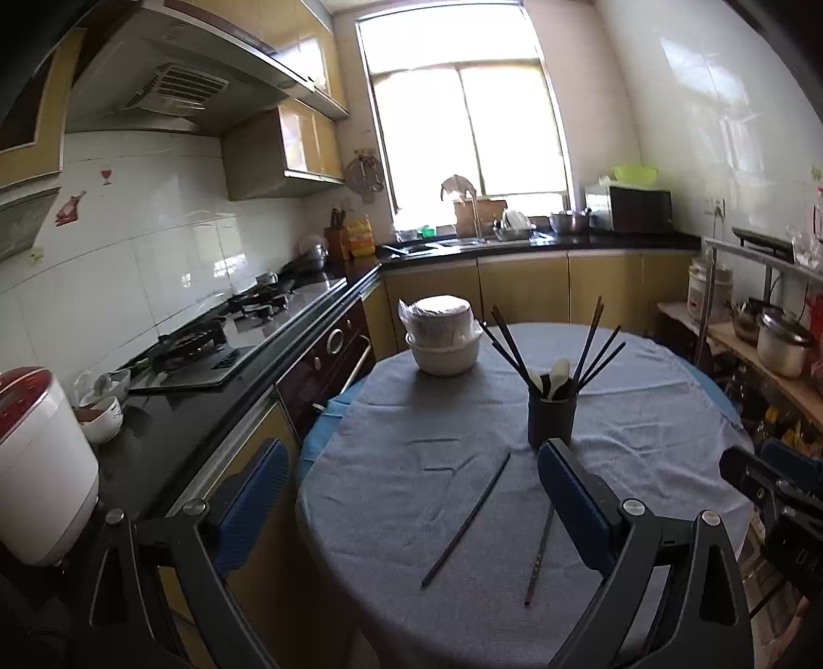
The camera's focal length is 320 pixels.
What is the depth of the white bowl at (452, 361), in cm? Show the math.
Physical size ~ 14.6 cm
Opposite edges: (413, 355), (477, 355)
Size in the image = 477 - 413 = 64 px
Distance from the camera = focal length * physical size / size in the image = 320 * 14.6 / 64 = 73.0 cm
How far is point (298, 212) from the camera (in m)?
1.707
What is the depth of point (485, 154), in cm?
161.3
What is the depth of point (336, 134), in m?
1.553
